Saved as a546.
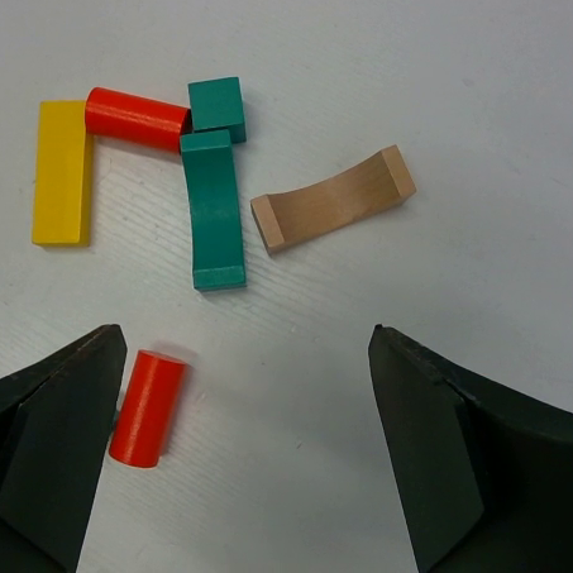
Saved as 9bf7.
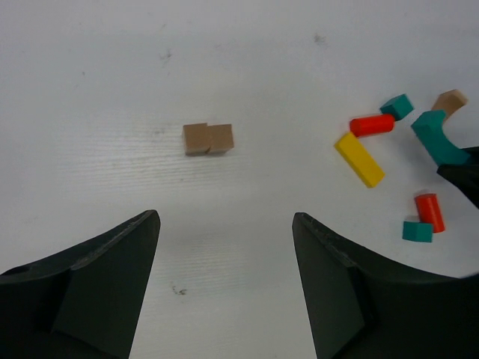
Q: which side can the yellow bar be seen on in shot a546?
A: Left.
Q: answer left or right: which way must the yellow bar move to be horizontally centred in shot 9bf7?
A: Left.
